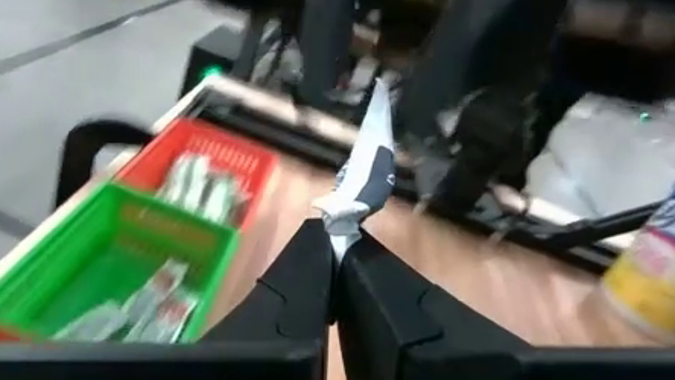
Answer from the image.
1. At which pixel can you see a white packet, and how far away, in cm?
column 367, row 169, 10.2 cm
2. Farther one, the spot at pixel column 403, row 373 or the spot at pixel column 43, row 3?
the spot at pixel column 43, row 3
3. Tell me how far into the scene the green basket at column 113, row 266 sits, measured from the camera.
roughly 36.7 cm
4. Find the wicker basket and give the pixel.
I'd need a view that shows the wicker basket, and this one doesn't.
